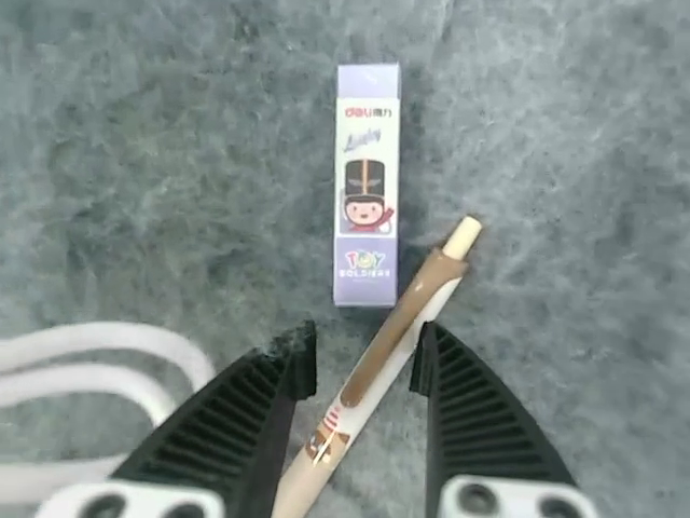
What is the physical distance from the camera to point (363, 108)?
0.125 metres

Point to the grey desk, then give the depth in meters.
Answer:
(129, 130), 0.152 meters

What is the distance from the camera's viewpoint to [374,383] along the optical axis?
13.5 centimetres

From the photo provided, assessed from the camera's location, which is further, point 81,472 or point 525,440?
point 81,472

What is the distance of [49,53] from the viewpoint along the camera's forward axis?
15.7 cm

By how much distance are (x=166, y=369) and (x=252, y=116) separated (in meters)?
0.082

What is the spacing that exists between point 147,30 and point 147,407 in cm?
11.7

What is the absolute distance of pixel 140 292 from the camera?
152 millimetres

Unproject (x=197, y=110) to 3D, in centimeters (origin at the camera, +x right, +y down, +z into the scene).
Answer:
(-4.8, -4.6, 15.0)

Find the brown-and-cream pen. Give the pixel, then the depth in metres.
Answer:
(428, 282), 0.132 metres

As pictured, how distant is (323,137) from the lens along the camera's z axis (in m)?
0.145

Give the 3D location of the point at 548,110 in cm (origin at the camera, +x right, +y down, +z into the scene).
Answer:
(5.4, -4.2, 13.7)

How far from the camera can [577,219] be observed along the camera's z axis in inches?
5.38

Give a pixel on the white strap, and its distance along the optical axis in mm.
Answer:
[86,339], 153 mm

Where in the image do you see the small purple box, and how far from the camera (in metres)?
(367, 183), 0.125 metres

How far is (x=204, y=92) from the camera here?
0.149m

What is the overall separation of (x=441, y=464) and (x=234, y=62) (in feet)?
0.412

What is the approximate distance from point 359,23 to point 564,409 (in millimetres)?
126

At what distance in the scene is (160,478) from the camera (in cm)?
7.9

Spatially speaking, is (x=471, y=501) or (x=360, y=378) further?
(x=360, y=378)
